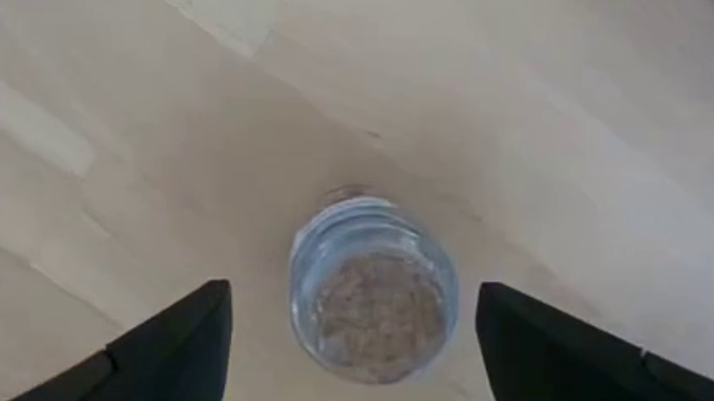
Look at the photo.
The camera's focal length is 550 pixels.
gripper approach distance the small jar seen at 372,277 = 13mm
